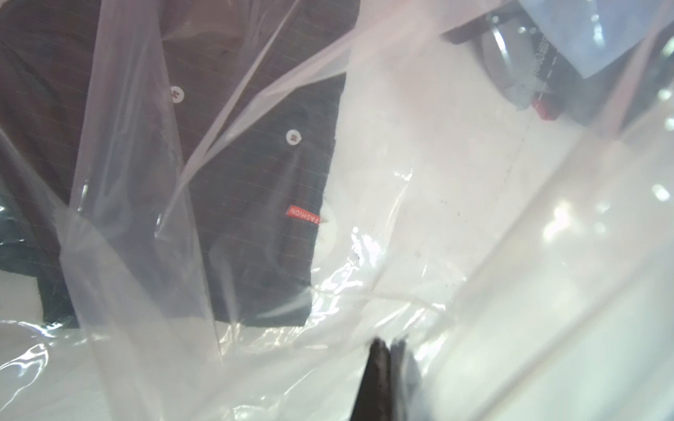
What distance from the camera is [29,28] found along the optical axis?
259 millimetres

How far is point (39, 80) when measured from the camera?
0.835 ft

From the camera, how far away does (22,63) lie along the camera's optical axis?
0.837 feet

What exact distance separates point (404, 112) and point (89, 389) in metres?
0.270

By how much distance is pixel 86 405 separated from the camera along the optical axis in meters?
0.245

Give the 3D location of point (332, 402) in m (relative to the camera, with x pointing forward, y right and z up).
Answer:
(0.271, 0.000, -0.126)

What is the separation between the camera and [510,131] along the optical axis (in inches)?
11.79

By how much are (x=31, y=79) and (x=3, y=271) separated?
0.115 m

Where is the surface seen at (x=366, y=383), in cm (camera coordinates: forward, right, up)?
(8.1, 0.7, -3.5)

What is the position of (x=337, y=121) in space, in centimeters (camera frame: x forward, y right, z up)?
(26.4, 0.2, 6.5)

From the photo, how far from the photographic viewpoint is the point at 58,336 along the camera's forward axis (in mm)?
244

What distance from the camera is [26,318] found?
9.49 inches

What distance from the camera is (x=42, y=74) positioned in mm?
256

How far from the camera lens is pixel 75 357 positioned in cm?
24.5
